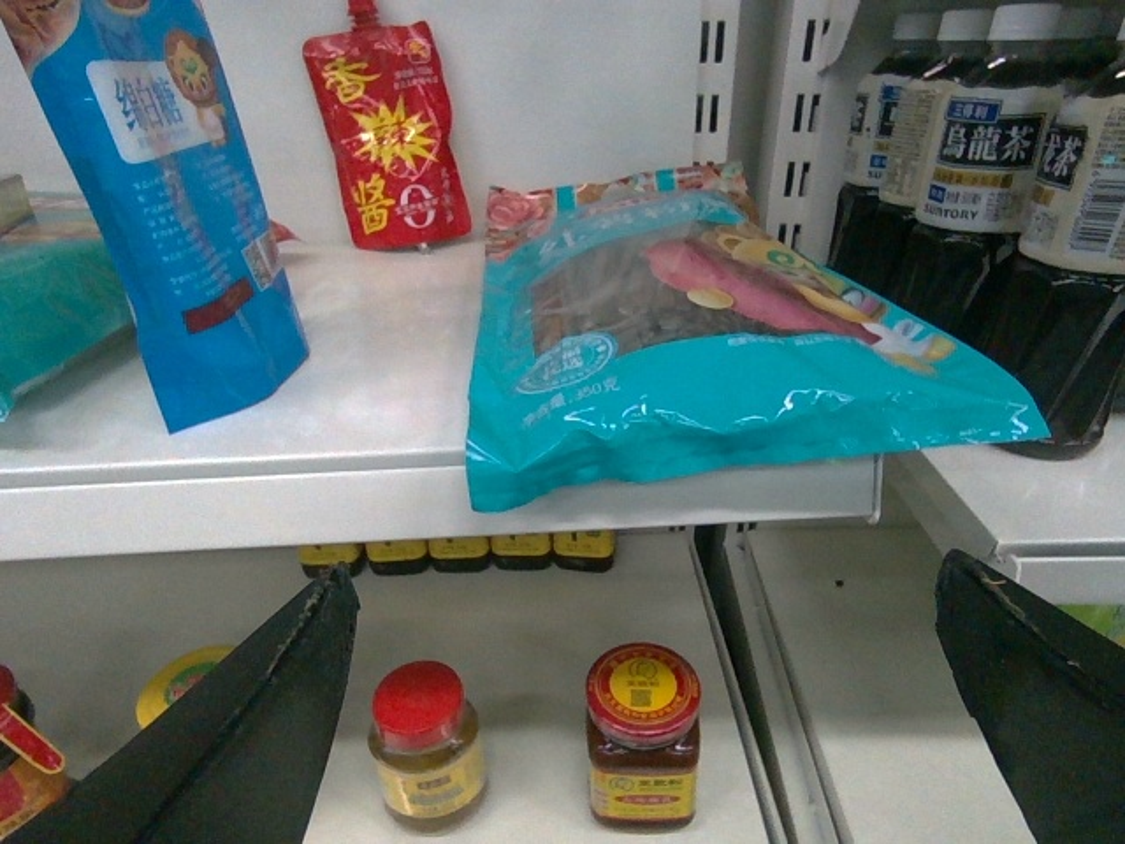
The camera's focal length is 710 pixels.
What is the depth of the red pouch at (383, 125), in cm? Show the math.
True span: about 9.4 cm
Edges: (330, 139), (452, 108)
Apparent span = sqrt((452 - 330)^2 + (139 - 108)^2) = 126 px
Distance from the camera = focal length * true span / apparent span = 710 * 9.4 / 126 = 53.0 cm
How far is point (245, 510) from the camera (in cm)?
28.6
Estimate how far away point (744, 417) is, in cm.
25.2
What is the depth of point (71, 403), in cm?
33.1
